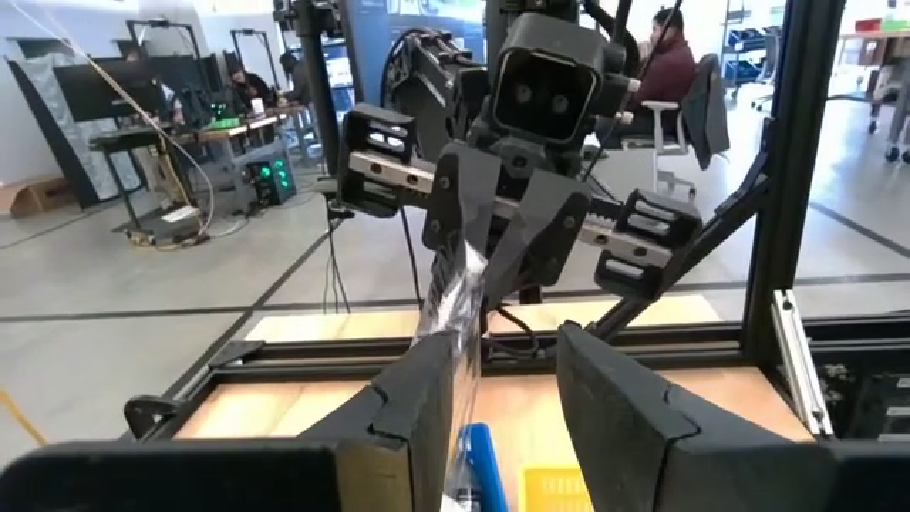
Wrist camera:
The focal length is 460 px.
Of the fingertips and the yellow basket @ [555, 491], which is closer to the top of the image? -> The fingertips.
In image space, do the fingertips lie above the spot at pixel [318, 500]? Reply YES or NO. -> YES.
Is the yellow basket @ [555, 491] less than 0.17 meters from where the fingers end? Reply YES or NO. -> NO.
